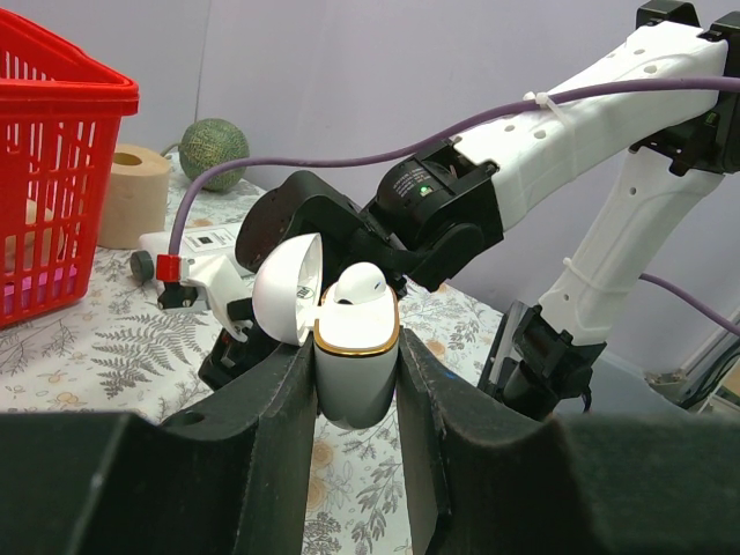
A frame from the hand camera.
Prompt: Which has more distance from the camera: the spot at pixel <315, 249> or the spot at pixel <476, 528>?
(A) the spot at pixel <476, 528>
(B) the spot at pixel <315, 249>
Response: B

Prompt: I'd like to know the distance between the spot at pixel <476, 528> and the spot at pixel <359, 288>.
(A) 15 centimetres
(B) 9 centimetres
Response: B

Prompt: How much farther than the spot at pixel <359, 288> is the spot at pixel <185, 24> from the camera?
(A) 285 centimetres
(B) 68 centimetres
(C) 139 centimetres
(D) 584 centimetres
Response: B

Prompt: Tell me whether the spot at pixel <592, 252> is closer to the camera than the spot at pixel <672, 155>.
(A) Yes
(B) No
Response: B

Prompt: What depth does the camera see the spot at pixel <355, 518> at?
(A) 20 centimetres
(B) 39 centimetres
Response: B

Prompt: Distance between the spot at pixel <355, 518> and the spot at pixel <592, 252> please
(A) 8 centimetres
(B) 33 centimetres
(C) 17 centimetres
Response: B

